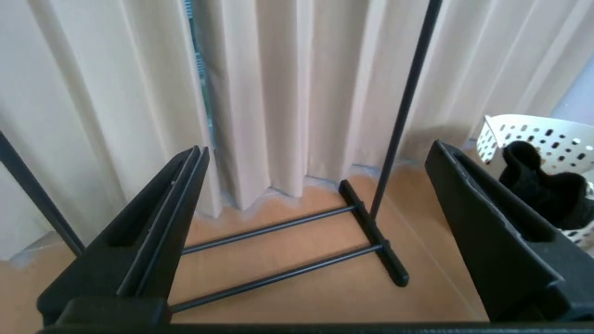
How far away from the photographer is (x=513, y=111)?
123.9 centimetres

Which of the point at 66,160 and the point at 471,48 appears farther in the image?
the point at 471,48

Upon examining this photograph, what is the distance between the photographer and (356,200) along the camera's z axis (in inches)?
41.28

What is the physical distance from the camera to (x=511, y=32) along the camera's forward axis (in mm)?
948

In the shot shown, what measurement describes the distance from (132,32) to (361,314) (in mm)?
864

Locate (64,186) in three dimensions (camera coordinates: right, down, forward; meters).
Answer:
(-0.597, 0.054, 0.780)

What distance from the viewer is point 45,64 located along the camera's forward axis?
596 mm

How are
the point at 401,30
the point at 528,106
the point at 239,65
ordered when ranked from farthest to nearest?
the point at 528,106 → the point at 401,30 → the point at 239,65

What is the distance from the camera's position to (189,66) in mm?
655

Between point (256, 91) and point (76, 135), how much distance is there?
441 millimetres

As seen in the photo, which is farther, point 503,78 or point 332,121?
point 503,78

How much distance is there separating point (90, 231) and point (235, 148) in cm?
52.1

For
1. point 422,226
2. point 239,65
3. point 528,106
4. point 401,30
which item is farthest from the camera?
point 528,106

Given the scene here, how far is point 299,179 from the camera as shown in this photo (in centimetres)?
100.5

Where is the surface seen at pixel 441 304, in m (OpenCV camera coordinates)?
(0.399, 0.380, 0.819)

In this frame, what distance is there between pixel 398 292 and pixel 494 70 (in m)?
0.816

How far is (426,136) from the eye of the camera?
3.756 feet

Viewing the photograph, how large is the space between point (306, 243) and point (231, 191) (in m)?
0.289

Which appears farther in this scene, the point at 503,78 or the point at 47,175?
the point at 503,78

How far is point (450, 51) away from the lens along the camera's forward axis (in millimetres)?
926

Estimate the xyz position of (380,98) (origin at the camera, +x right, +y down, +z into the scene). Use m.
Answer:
(0.278, -0.218, 0.992)

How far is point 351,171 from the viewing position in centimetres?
119.5

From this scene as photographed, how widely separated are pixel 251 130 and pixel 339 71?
0.291 metres
